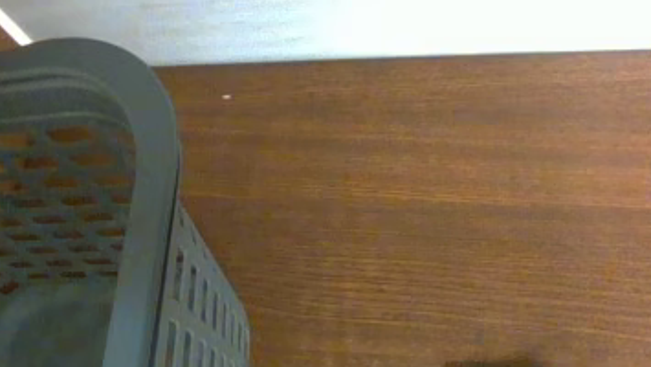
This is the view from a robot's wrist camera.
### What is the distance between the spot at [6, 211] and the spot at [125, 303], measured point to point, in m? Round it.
about 0.24 m

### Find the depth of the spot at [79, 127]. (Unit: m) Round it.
about 0.29 m

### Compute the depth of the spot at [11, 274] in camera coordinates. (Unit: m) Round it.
about 0.49 m

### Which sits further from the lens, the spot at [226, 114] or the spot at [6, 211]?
the spot at [226, 114]

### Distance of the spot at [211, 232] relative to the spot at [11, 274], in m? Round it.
about 0.17 m

